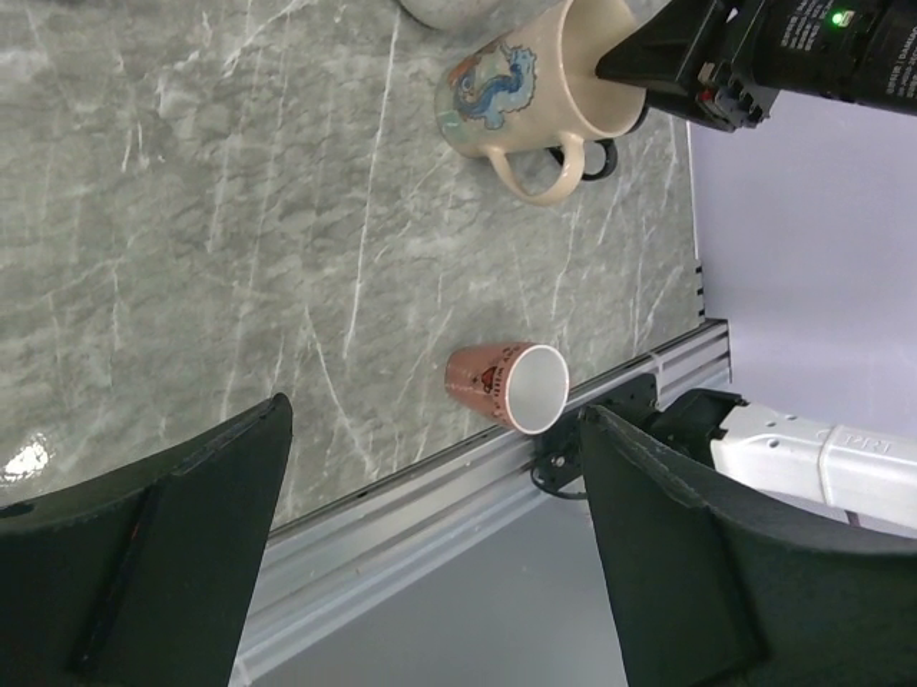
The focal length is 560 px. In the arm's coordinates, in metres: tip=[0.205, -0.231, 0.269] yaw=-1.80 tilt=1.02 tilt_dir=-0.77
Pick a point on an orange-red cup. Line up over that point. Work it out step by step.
Orange-red cup: pixel (505, 388)
Where the gripper would land: (183, 352)
Error right in the image: about 0.190 m
Error up in the image: about -0.027 m
Image right, in the arm's axes = (cos(yaw), sin(yaw)) = (cos(-1.80), sin(-1.80)) = (-0.227, -0.974)
Image up, in the arm's axes = (-sin(yaw), cos(yaw)) = (0.974, -0.227)
Move = error right * image right + error up * image up = 0.190 * (-0.227, -0.974) + (-0.027) * (0.974, -0.227) = (-0.069, -0.179) m
Target = tip + move = (0.205, -0.231) + (-0.069, -0.179) = (0.136, -0.410) m
Length of the move = sqrt((-0.069)^2 + (-0.179)^2) = 0.192 m
Lined up to begin with (within 0.02 m)? 0.192 >= 0.02, so no
